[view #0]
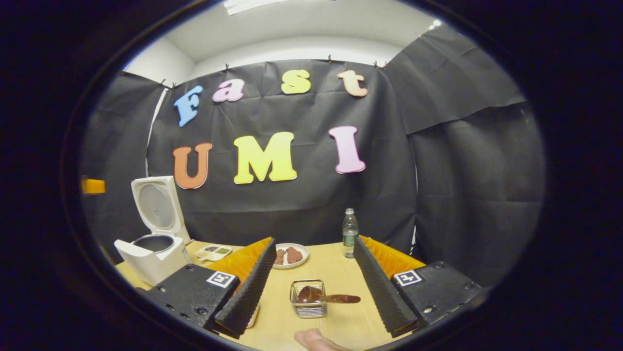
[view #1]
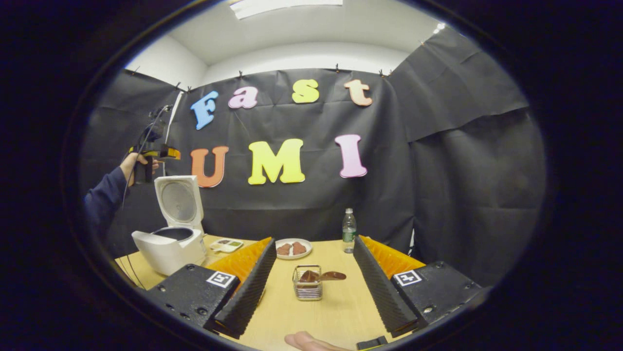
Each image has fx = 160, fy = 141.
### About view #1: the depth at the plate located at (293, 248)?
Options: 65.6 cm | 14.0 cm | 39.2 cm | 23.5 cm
65.6 cm

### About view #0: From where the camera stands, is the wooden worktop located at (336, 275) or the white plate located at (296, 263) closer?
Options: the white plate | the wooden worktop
the wooden worktop

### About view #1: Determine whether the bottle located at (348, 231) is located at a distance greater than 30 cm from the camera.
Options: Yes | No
Yes

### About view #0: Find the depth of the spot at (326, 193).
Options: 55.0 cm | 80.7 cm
80.7 cm

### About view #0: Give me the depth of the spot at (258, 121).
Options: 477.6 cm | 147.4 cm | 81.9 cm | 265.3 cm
81.9 cm

